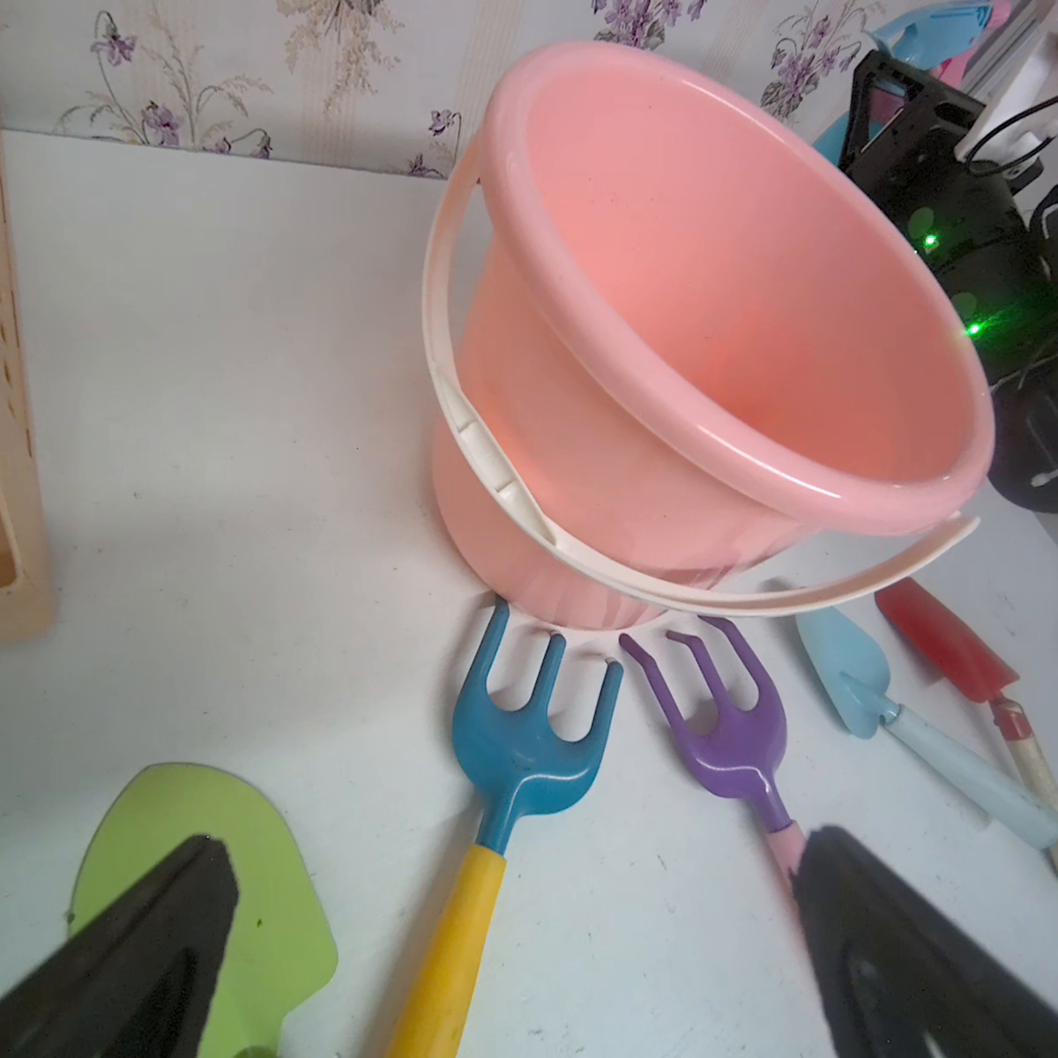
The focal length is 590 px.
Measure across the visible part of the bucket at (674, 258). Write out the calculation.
Real span ≈ 22.1 cm
Edge pixels: (426, 345), (956, 315)
Span in pixels = √((956 − 426)² + (345 − 315)²) = 531 px
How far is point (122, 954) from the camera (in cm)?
6.9
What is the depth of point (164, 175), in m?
0.362
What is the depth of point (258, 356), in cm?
32.9
